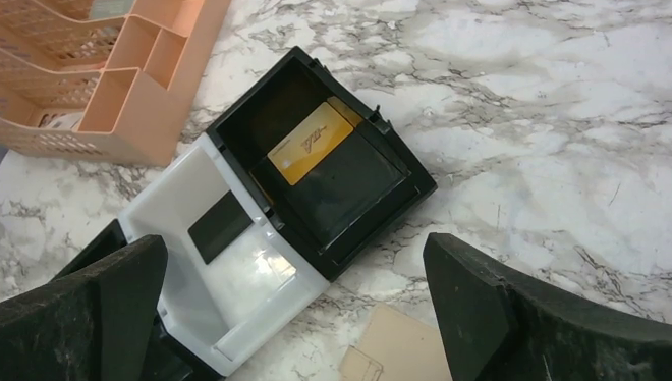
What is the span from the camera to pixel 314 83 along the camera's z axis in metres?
0.430

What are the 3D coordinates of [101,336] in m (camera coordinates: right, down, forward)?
(-0.055, 0.034, 0.100)

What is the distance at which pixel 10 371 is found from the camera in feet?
0.227

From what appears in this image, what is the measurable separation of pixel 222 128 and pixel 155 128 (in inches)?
5.53

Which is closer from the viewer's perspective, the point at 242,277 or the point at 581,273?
the point at 581,273

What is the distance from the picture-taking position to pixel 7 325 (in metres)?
0.071

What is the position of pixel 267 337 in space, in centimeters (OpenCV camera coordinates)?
(-5.8, 12.3, 36.8)

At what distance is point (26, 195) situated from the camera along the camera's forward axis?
0.626 metres

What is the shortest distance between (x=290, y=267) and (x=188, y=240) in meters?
0.133

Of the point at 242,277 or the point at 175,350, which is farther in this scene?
the point at 242,277

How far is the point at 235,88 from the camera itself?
21.17 inches

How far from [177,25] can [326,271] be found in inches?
16.56

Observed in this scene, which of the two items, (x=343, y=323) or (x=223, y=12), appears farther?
(x=223, y=12)

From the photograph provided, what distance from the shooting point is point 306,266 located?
0.357 metres

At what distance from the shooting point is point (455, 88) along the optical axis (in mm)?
421

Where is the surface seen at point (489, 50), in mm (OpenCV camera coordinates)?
(145, -133, 423)

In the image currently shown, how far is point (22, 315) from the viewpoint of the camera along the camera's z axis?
0.250 feet

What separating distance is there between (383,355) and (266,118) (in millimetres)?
246

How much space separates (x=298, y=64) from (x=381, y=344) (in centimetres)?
25.6

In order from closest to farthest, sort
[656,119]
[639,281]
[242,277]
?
[639,281] < [656,119] < [242,277]

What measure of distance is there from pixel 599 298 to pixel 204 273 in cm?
35.0

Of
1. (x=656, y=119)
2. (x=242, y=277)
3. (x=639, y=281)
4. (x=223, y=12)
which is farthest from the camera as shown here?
(x=223, y=12)

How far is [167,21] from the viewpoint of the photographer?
0.581 metres
